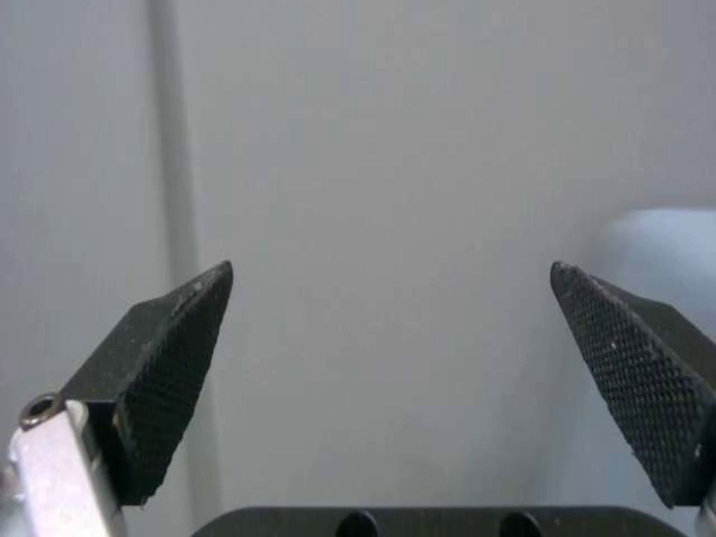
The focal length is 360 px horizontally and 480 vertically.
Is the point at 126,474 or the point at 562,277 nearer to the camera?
the point at 126,474

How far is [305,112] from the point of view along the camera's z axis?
0.315 metres

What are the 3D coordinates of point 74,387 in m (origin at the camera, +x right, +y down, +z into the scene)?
(-0.056, 0.018, 0.071)

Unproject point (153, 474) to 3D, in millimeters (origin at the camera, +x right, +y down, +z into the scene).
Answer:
(-46, 35, 80)

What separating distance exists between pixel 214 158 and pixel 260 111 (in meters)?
0.056

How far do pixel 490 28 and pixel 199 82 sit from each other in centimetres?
24.5

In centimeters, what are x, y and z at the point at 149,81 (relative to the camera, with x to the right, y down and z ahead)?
(-18.1, -12.0, 31.1)

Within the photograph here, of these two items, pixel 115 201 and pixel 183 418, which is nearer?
pixel 183 418

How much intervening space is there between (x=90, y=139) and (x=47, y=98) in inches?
1.60

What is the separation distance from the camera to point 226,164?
1.090ft

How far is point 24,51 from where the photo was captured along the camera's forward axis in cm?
30.7

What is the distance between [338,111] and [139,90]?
17.4 cm

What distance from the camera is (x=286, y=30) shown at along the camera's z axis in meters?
0.294

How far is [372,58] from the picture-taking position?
29.9 cm

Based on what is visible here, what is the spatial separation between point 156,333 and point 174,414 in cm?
1.6

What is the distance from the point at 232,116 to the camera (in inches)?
12.52

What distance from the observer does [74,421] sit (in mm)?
65

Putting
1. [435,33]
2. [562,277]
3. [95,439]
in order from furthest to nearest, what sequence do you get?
[435,33]
[562,277]
[95,439]

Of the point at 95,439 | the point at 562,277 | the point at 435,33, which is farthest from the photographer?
the point at 435,33

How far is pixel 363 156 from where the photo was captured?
32.6cm

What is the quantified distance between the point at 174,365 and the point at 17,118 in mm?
378

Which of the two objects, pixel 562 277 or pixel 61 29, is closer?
pixel 562 277

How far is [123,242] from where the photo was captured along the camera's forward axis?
362 millimetres
